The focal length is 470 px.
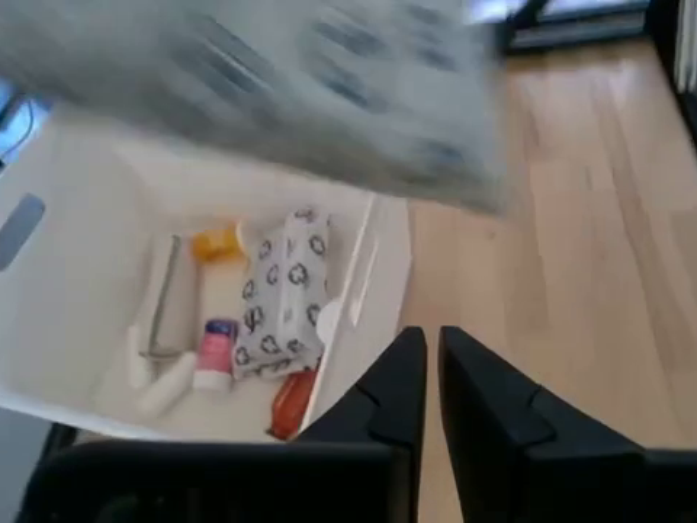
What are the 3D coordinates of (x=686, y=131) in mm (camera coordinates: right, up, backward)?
(409, 157, -545)

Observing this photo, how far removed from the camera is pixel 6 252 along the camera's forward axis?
452 millimetres

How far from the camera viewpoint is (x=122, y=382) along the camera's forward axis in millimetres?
536

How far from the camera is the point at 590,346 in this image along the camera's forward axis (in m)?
0.443

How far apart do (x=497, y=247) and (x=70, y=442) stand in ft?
1.723

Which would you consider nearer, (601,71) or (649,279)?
(649,279)

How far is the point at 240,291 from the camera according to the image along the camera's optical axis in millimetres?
566

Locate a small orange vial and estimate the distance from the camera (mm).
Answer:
[214, 244], 592 mm

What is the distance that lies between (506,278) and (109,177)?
45.6 centimetres

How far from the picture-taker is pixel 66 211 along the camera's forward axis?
1.665ft

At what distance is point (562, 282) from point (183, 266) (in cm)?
43.3

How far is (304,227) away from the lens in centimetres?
50.7

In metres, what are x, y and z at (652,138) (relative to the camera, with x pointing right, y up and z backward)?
(0.370, 0.149, -0.550)

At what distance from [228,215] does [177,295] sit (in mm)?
116

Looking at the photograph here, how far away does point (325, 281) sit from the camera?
0.525 metres

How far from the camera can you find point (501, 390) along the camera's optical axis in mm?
72

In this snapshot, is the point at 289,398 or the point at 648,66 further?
the point at 648,66
